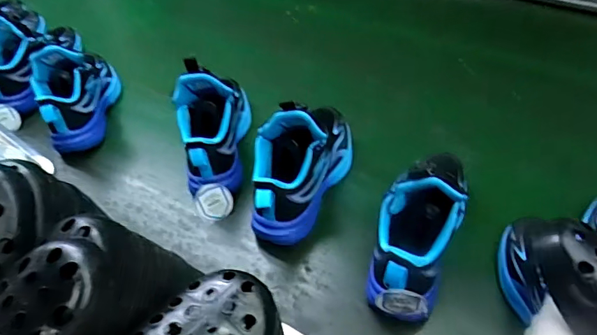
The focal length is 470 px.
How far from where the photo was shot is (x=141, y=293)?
0.30 m

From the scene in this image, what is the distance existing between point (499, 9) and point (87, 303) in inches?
35.85

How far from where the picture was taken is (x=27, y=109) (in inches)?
32.05

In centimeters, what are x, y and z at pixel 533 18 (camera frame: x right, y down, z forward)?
(43.6, -27.8, 87.3)

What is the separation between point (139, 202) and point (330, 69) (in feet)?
1.31

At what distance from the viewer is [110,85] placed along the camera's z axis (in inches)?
32.16

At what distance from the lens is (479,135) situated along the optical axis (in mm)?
712

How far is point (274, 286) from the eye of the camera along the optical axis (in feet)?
1.82

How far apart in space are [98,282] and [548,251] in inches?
10.23

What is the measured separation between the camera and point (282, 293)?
0.55 m

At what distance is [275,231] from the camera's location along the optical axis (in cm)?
55.9

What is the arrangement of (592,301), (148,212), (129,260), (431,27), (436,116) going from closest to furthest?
(592,301) → (129,260) → (148,212) → (436,116) → (431,27)

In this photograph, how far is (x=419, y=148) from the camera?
715 mm

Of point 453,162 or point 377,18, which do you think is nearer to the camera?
point 453,162

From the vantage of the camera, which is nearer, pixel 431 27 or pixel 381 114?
pixel 381 114

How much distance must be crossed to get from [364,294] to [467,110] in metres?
0.37

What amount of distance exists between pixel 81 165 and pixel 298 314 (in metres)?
0.44

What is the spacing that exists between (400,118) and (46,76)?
560mm

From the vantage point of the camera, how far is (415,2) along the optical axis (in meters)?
0.95

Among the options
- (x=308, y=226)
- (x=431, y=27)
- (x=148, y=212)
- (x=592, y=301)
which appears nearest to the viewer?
(x=592, y=301)

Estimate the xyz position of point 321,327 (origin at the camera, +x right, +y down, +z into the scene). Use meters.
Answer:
(0.025, 0.174, 0.510)

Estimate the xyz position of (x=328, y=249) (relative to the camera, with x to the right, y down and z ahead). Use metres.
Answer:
(0.037, 0.103, 0.591)

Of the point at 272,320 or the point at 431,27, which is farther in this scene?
the point at 431,27
